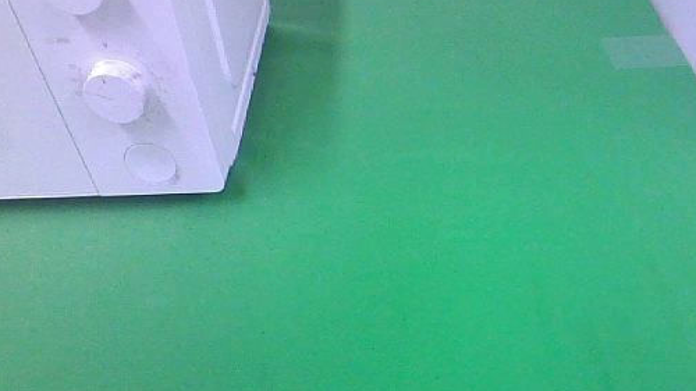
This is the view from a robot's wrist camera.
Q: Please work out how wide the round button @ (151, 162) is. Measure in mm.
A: ~34mm
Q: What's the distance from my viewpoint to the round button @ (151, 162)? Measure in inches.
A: ~19.5in
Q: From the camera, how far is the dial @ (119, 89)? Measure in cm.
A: ~43.3cm
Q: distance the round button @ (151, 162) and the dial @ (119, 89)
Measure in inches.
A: ~2.7in
